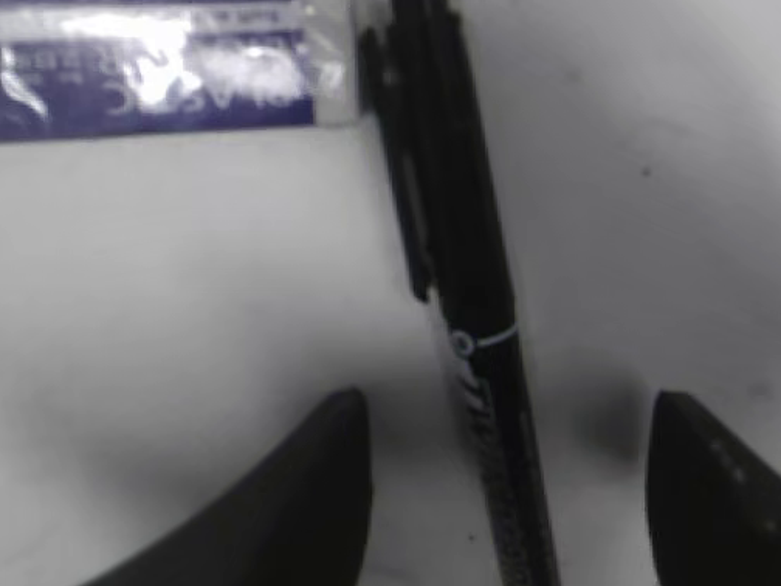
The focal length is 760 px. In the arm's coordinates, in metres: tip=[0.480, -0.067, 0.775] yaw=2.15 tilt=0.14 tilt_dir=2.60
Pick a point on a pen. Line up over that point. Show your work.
Pen: pixel (419, 76)
Going straight down, the gripper lands at: (507, 467)
Error right in the image ≈ -0.013 m
Error up in the image ≈ 0.061 m
Image right, in the arm's axes = (cos(yaw), sin(yaw)) = (cos(2.15), sin(2.15)) = (-0.547, 0.837)
Image up, in the arm's axes = (-sin(yaw), cos(yaw)) = (-0.837, -0.547)
Move = error right × image right + error up × image up = -0.013 × (-0.547, 0.837) + 0.061 × (-0.837, -0.547) = (-0.044, -0.044) m
Target = tip + move = (0.480, -0.067) + (-0.044, -0.044) = (0.436, -0.111) m
Distance to move = √((-0.044)² + (-0.044)²) = 0.062 m
Already lined up (within 0.02 m)? 0.062 ≥ 0.02, so no
